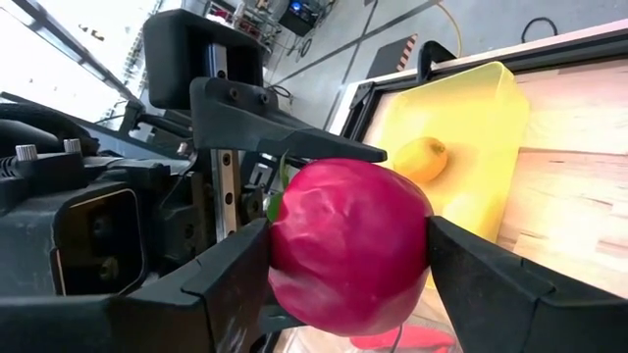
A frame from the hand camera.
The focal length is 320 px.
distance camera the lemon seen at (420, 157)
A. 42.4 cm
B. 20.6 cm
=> A. 42.4 cm
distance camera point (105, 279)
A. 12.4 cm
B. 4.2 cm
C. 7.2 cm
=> A. 12.4 cm
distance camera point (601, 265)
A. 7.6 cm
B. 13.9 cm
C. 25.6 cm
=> C. 25.6 cm
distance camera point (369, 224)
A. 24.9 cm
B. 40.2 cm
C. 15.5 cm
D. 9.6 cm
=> D. 9.6 cm
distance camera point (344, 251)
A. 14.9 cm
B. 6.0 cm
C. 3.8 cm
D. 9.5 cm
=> D. 9.5 cm
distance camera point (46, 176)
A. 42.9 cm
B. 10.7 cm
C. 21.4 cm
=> B. 10.7 cm
